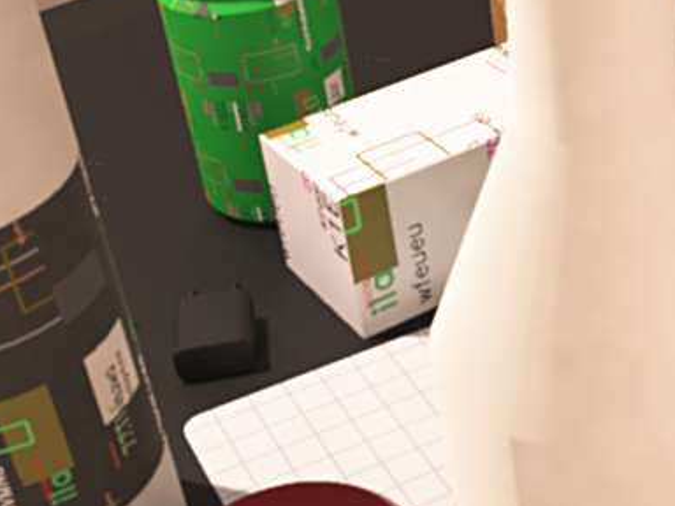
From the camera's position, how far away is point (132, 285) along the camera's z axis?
27.06 inches

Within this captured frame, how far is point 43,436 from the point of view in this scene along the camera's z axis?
0.47 meters

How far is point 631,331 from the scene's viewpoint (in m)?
0.26

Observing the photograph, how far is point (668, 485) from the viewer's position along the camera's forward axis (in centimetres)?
26.6

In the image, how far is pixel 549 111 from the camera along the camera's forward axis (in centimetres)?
25.4

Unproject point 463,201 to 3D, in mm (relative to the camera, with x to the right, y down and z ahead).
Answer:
(52, -22, 615)

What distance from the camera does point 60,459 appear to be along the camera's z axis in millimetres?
473

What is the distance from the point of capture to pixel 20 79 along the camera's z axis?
0.42 m

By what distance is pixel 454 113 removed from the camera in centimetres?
63.2

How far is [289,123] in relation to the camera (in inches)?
26.71
